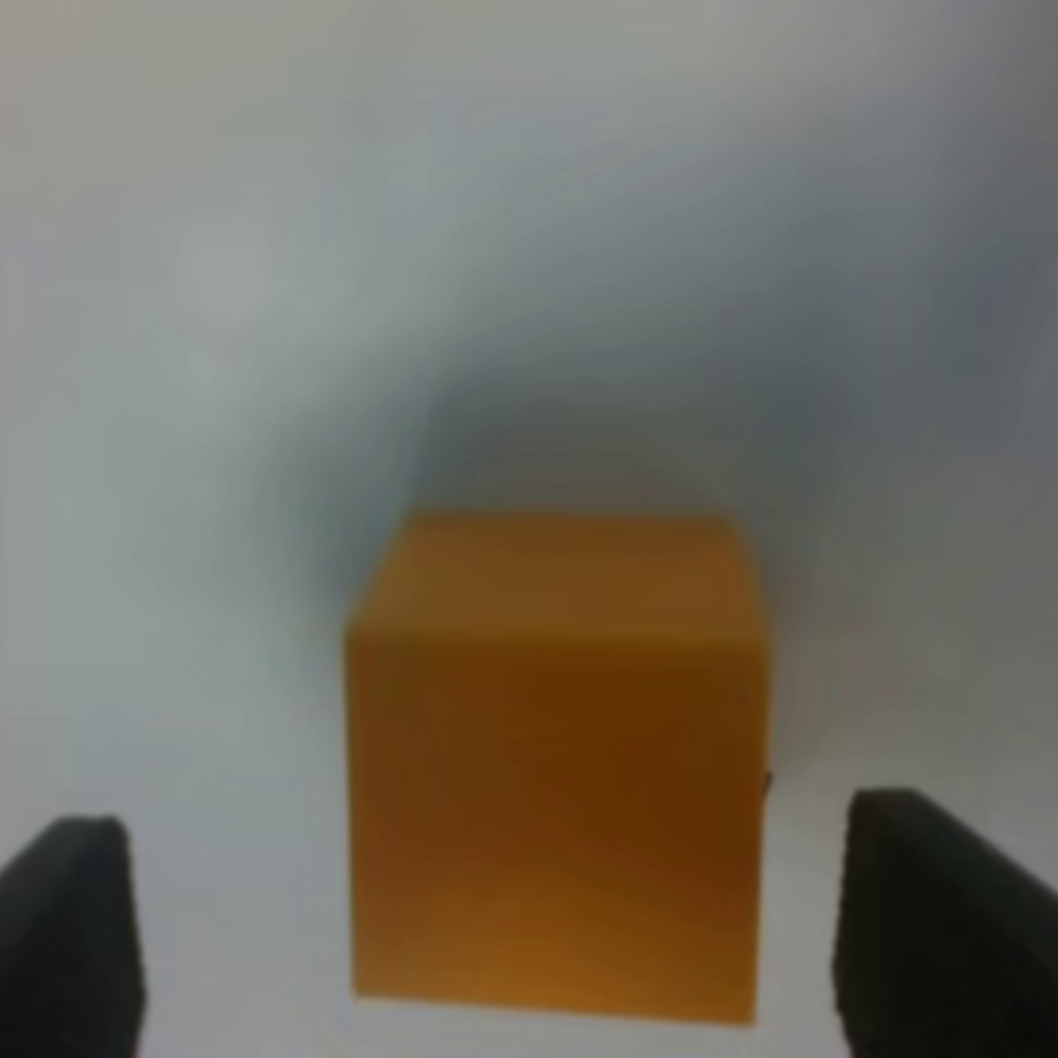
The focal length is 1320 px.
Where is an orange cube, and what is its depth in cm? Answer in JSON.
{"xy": [556, 750], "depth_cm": 11.8}
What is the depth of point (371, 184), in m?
0.15
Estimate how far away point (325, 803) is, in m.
0.17
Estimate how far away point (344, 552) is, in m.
0.16
